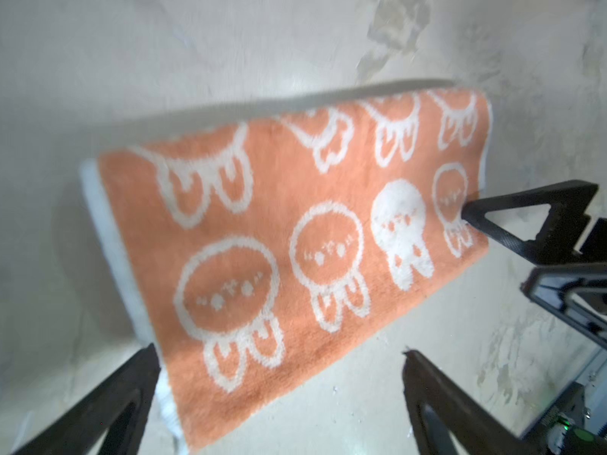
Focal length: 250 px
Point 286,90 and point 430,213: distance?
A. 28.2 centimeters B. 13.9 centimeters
B.
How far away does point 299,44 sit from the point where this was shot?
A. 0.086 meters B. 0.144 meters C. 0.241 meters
B.
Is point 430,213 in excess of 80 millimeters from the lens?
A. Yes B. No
A.
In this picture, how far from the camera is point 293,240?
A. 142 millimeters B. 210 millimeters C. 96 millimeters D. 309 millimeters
A.
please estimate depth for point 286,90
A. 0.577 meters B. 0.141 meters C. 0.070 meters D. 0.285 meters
B.
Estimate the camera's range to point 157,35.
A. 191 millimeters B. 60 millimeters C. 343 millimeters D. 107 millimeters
D.
